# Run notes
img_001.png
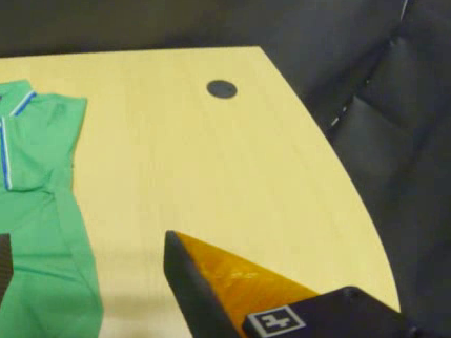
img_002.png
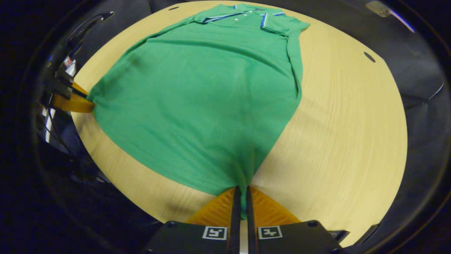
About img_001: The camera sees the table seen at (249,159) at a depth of 47.9cm.
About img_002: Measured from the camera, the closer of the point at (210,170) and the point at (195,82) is the point at (210,170).
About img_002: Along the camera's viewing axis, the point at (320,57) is 19.4cm out.
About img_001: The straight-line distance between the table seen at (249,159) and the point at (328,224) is 15.3cm.
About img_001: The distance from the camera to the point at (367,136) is 88.9cm.
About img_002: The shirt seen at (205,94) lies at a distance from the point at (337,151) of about 18.8cm.
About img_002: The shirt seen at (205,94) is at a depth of 17.3cm.
